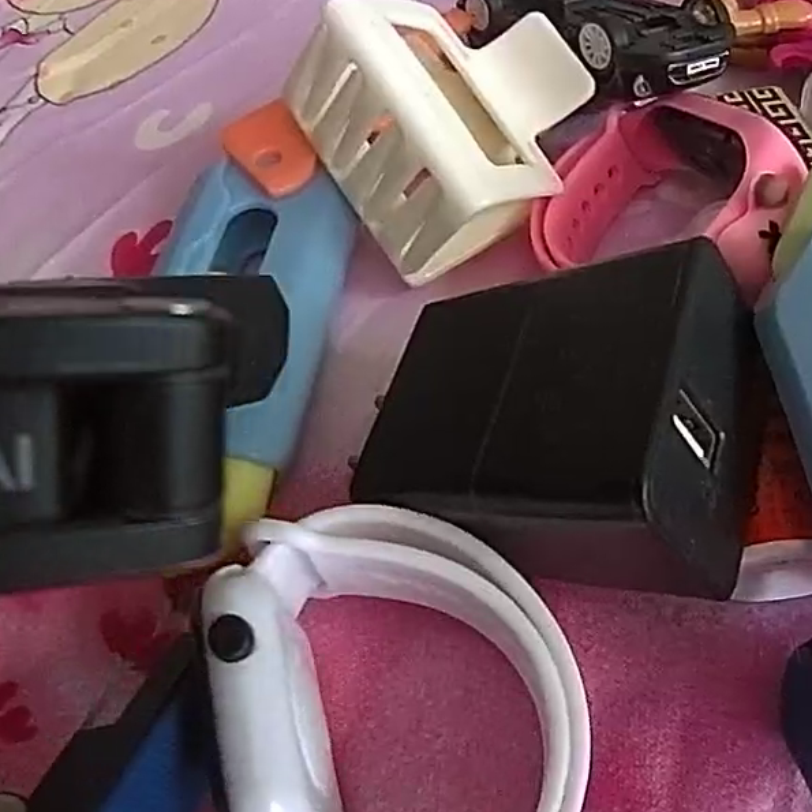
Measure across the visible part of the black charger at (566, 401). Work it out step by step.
True size: about 5.5 cm
Edges: (393, 380), (759, 425)
Size in pixels = sqrt((759 - 393)^2 + (425 - 380)^2) = 369 px
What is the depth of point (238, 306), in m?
0.113
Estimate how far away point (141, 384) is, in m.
0.057
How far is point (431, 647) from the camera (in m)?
0.124
